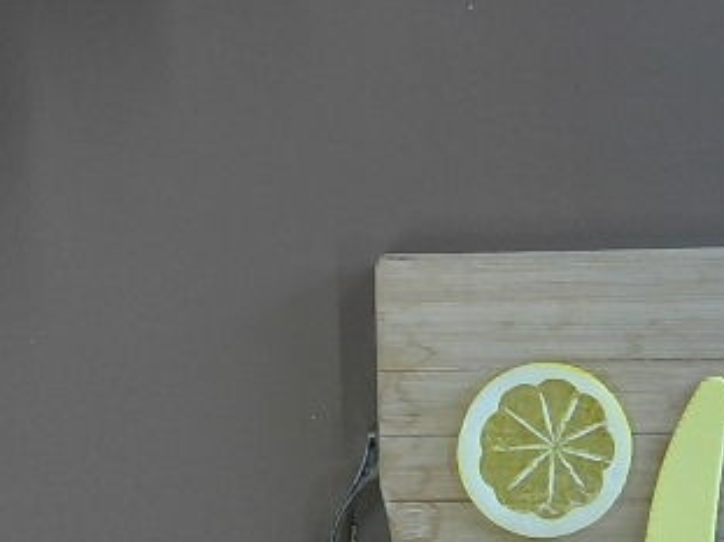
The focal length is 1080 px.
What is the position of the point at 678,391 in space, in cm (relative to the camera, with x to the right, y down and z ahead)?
(10.7, 4.1, 36.8)

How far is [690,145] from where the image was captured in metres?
0.389

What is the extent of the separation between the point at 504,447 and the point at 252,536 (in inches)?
3.70

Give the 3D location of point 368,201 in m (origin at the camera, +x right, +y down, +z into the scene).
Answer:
(0.002, -0.025, 0.388)

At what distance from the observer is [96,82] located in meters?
0.392

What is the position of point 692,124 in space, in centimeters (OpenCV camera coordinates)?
(11.7, -5.2, 39.0)

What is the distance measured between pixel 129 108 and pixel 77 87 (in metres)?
0.020

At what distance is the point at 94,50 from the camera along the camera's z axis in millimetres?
393

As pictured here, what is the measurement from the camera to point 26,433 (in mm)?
382

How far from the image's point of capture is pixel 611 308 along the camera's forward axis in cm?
37.1

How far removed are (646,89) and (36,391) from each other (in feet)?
0.797

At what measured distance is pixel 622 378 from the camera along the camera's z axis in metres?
0.369

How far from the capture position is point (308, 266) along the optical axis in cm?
38.6

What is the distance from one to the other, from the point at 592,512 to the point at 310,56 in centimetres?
18.7

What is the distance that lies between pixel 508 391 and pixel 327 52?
13.7 centimetres

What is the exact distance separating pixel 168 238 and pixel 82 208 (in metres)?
0.033

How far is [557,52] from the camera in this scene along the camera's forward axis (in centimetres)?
39.2

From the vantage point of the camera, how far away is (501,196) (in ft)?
1.273
